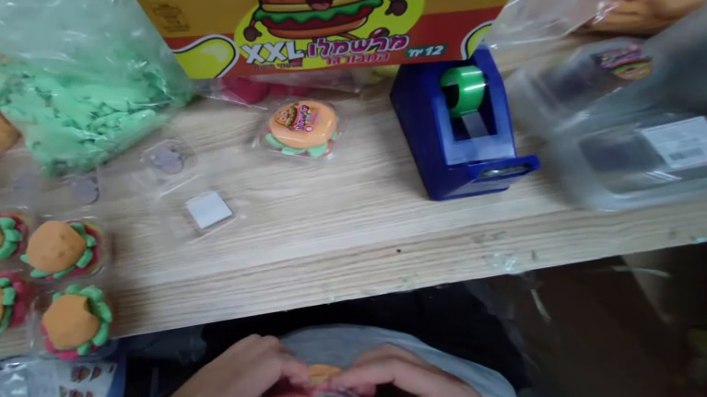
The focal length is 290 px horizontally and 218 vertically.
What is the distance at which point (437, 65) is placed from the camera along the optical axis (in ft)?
0.802

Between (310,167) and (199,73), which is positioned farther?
(310,167)

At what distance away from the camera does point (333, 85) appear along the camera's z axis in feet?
0.894

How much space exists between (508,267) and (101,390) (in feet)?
2.407

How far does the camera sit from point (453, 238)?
0.273m

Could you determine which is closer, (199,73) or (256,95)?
(199,73)

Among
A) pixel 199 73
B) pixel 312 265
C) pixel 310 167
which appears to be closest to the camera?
pixel 199 73

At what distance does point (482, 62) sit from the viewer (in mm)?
245

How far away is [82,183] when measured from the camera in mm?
262

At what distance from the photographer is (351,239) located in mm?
268

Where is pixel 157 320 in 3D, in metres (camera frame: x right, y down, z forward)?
(-0.183, 0.153, 0.234)

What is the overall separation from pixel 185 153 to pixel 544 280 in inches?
28.33

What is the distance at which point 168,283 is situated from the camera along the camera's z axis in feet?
0.803

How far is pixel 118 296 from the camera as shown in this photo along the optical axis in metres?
0.238

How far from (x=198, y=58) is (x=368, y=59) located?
4.44 inches

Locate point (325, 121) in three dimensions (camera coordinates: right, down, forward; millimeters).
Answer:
(-26, -88, 253)

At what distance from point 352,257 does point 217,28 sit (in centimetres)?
23.8

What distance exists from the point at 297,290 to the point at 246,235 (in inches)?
3.27

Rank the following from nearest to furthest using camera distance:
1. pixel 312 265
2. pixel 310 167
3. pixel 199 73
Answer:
pixel 199 73
pixel 312 265
pixel 310 167

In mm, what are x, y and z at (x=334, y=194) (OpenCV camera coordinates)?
(-20, -5, 280)

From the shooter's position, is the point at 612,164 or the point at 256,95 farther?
the point at 256,95

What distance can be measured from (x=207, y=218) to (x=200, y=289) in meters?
0.091

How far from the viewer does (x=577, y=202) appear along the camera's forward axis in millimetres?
280
